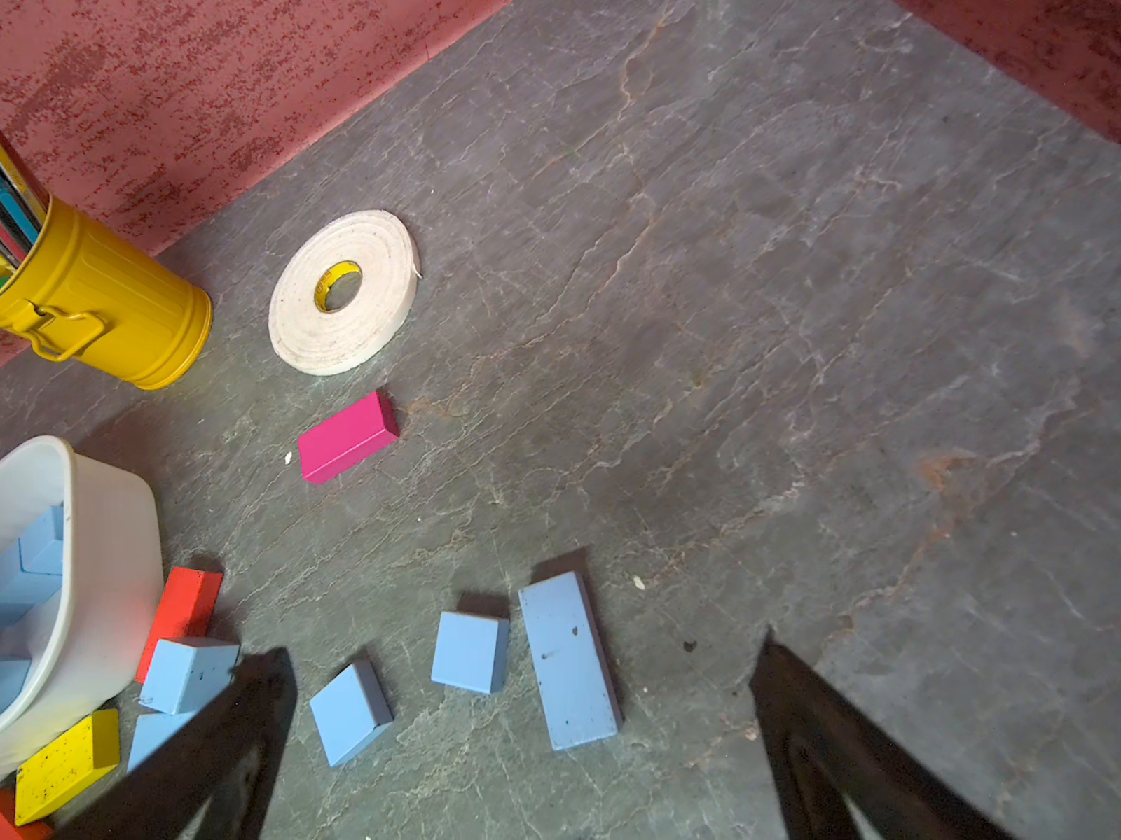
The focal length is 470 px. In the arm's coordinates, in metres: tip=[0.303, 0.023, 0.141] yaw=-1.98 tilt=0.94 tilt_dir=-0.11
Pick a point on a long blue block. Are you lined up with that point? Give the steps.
Long blue block: pixel (571, 662)
Going straight down, the gripper lands at: (629, 659)
Gap right in the picture: about -0.022 m
Gap up in the picture: about -0.001 m
Picture right, in the arm's axes = (cos(yaw), sin(yaw)) = (cos(-1.98), sin(-1.98)) = (-0.398, -0.917)
Picture up, in the arm's axes = (-sin(yaw), cos(yaw)) = (0.917, -0.398)
Move = gap right * picture right + gap up * picture up = -0.022 * (-0.398, -0.917) + (-0.001) * (0.917, -0.398) = (0.008, 0.021) m
New position = tip + move = (0.303, 0.023) + (0.008, 0.021) = (0.311, 0.044) m
Length of the move = sqrt(0.008^2 + 0.021^2) = 0.022 m
Lined up (within 0.02 m)? 0.022 >= 0.02, so no
